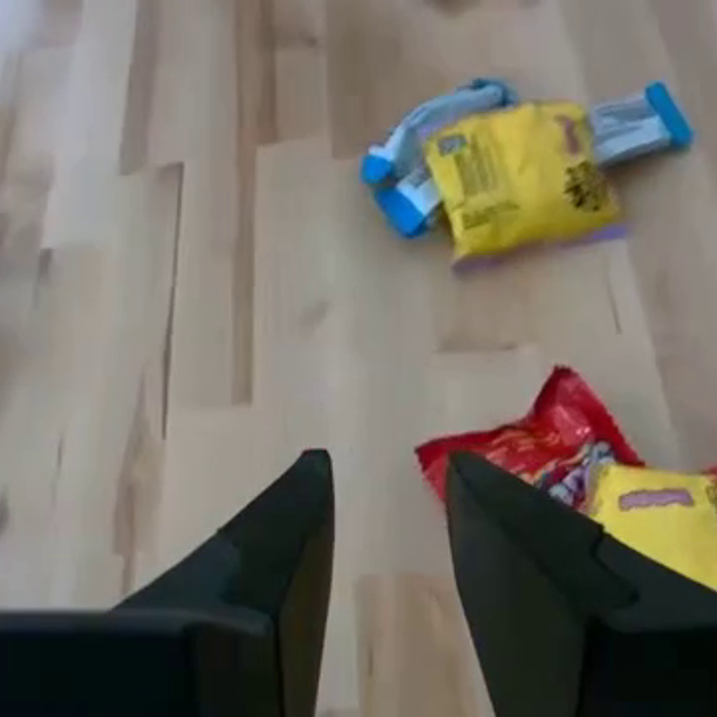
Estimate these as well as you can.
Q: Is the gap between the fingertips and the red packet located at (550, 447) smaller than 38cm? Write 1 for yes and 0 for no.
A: 1
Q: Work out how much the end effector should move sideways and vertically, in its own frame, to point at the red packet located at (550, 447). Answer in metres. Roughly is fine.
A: The sideways and vertical offset from the gripper's axis to the red packet located at (550, 447) is 0.07m to the right and 0.06m down.
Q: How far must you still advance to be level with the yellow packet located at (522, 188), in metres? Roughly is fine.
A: About 0.20m along the axis.
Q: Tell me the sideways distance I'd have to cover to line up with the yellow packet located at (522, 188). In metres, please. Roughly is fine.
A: Roughly 0.07m to the right for the yellow packet located at (522, 188).
